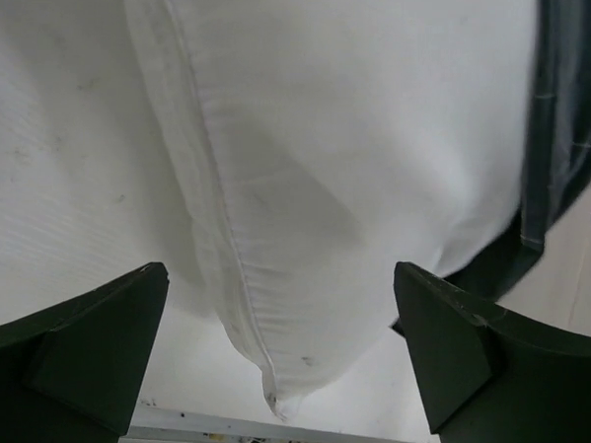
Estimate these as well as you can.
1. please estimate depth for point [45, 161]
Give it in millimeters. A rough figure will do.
The scene depth at point [45, 161] is 197 mm.
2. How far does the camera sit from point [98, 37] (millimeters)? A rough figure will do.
In this image, the depth of point [98, 37] is roughly 207 mm.
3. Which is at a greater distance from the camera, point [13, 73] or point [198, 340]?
Comparing point [198, 340] and point [13, 73], the more distant object is point [198, 340].
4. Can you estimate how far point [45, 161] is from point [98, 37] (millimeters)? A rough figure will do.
The actual distance between point [98, 37] and point [45, 161] is close to 72 mm.
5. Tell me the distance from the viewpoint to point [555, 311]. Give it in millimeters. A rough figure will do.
Measured from the camera, point [555, 311] is 769 mm away.
